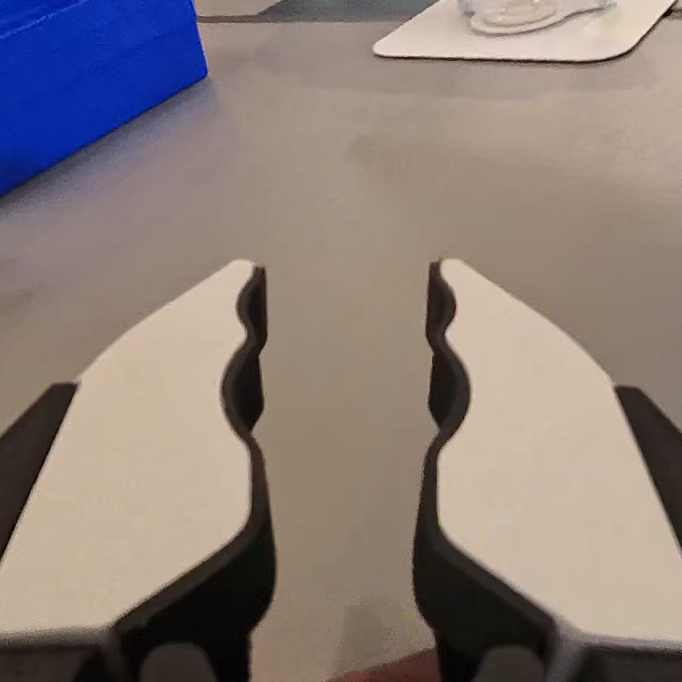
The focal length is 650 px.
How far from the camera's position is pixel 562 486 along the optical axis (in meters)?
0.08

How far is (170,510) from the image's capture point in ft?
0.25

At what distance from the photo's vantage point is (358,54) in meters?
0.58

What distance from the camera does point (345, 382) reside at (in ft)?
0.89

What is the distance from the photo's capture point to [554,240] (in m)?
0.31

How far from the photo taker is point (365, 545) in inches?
8.37

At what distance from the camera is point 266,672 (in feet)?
0.62

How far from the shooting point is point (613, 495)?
76 millimetres
